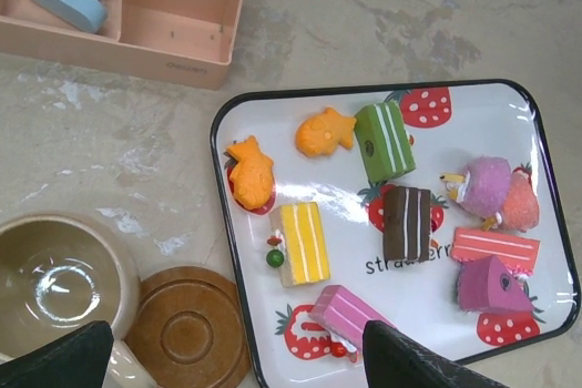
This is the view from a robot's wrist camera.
> Tell me if the tan mug is further right than the fingers.
A) Yes
B) No
B
> Looking at the gripper, is the brown round saucer @ <185, 336> off to its left or its right?
A) right
B) left
B
> Along the approach direction, how far must the gripper still advance to reach the brown round saucer @ <185, 336>?
A) 6 cm
B) 10 cm
C) 3 cm
B
> What advance is still needed to bring the fingertips level with the tan mug?
A) 12 cm
B) 19 cm
A
